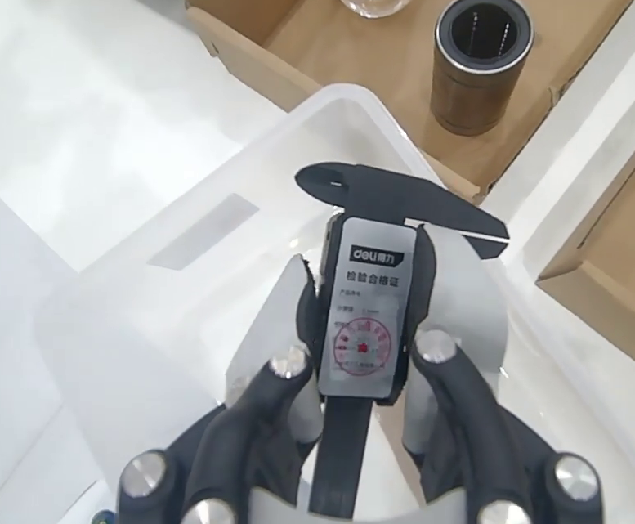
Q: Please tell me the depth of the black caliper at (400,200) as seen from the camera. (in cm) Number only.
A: 11.7
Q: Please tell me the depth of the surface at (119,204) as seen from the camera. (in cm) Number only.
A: 31.3
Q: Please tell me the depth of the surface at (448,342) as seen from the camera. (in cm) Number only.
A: 8.3
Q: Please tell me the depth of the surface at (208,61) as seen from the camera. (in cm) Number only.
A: 31.3
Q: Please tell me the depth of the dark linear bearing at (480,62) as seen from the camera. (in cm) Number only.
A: 19.2
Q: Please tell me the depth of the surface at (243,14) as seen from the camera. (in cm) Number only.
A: 27.7
